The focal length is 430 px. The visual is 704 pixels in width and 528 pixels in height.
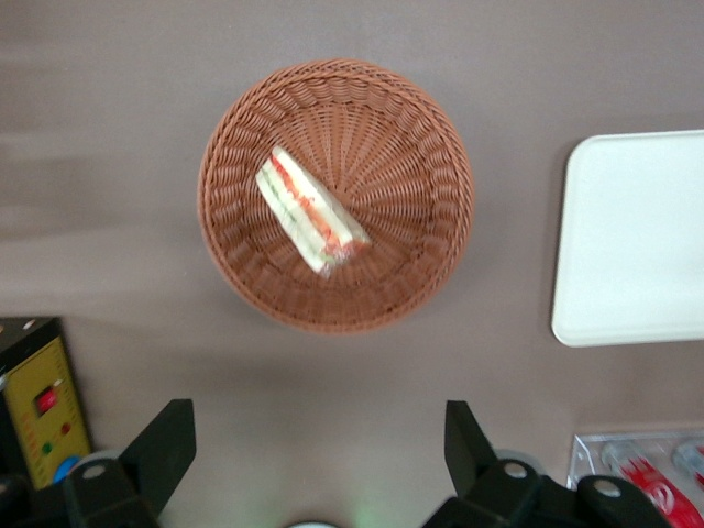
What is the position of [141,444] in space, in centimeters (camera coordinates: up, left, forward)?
(-4.8, 5.9, 11.7)

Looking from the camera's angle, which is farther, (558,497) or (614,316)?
(614,316)

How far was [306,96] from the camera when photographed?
1.457 ft

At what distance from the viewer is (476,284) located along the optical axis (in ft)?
1.779

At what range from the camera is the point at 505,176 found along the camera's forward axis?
501 mm

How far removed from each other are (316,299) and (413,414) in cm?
22.7

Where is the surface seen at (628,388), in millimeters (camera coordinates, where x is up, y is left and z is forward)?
(-167, -384, 595)

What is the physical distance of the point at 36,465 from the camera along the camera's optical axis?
495 millimetres

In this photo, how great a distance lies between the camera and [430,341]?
1.859 ft

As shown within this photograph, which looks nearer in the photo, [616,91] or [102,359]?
[616,91]

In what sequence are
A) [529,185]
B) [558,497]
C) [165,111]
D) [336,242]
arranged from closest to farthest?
[558,497]
[336,242]
[165,111]
[529,185]

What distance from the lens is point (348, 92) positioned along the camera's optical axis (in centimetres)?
44.2

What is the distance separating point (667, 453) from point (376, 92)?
0.659 meters

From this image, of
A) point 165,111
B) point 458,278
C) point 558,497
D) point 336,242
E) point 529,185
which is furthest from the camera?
point 458,278

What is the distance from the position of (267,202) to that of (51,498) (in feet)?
1.347

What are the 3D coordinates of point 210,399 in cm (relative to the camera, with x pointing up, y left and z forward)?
(-18.0, 20.0, 59.0)

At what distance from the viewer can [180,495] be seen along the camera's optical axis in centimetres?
64.2

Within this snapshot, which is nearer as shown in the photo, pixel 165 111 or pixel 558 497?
pixel 558 497

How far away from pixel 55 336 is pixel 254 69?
413 mm

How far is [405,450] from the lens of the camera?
0.622m

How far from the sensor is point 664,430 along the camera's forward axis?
618 millimetres

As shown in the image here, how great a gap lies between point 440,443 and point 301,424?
0.203 meters

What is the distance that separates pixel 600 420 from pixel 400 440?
0.288 metres
